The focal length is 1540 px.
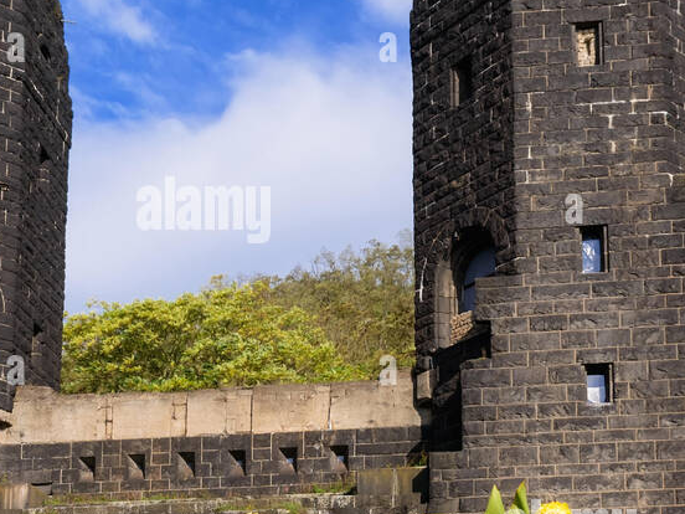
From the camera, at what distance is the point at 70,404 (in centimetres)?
2376

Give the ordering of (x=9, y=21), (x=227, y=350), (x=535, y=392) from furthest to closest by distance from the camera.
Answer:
(x=227, y=350), (x=9, y=21), (x=535, y=392)

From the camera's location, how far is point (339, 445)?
22536 mm

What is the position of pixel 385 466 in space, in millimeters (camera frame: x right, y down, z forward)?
(606, 2991, 22201)

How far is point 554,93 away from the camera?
70.5 feet

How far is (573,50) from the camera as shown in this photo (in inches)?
854

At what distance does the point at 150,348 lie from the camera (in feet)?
129

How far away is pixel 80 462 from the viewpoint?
2332 centimetres

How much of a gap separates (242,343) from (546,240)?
61.6 feet

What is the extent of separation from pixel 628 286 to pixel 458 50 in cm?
459

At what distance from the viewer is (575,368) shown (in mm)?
20231

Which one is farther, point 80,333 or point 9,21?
point 80,333

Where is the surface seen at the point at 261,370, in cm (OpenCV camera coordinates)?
(-199, 278, 3774)

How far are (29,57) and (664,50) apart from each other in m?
10.2

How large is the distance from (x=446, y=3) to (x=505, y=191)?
3481 millimetres

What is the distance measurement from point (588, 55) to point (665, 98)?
126 cm

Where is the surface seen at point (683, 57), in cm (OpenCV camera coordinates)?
(468, -275, 2184)

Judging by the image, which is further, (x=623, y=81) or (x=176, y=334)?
(x=176, y=334)

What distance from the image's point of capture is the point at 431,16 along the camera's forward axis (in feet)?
77.0

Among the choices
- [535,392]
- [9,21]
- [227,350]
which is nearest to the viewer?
[535,392]

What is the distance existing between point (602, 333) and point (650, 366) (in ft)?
2.43

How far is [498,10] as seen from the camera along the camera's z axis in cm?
2219

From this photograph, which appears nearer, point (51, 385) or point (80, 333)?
point (51, 385)
